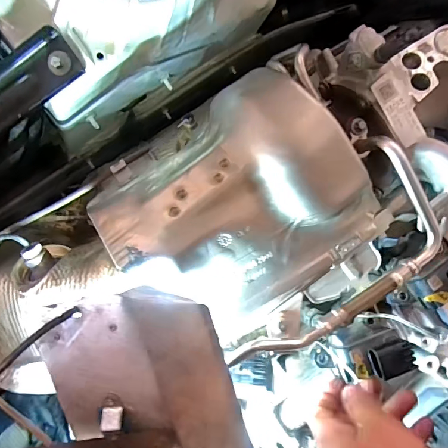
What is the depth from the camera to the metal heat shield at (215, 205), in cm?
29.7
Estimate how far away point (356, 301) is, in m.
0.269
